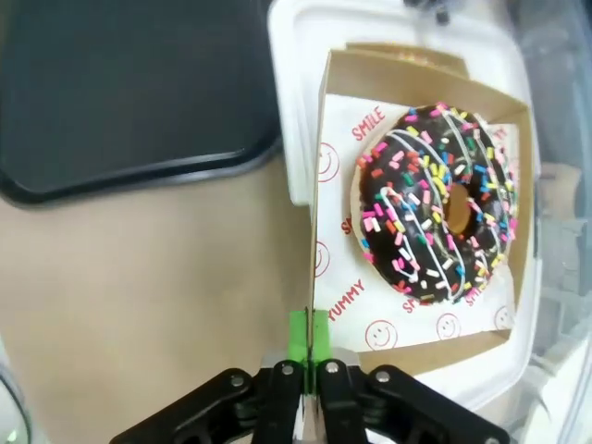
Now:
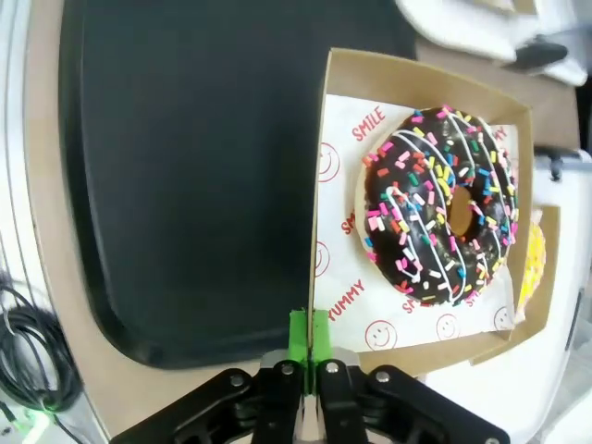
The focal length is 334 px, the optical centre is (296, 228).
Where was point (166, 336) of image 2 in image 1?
[42, 184]
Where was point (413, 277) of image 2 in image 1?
moved
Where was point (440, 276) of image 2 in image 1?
moved
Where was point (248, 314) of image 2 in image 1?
[112, 156]
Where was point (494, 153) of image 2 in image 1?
moved
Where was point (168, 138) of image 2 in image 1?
[67, 19]
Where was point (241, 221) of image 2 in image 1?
[111, 70]
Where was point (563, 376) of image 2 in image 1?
[541, 296]
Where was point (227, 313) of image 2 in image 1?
[93, 155]
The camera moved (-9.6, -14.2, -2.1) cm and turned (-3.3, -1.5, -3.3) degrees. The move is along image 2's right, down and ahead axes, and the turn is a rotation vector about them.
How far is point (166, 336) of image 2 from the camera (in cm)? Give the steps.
Same point in image 1: (42, 184)
Lens distortion: too large to triangulate
Estimated depth ≈ 23.5 cm
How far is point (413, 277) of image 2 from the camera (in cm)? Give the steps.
Same point in image 1: it moved, so can't triangulate
Estimated depth ≈ 13.4 cm
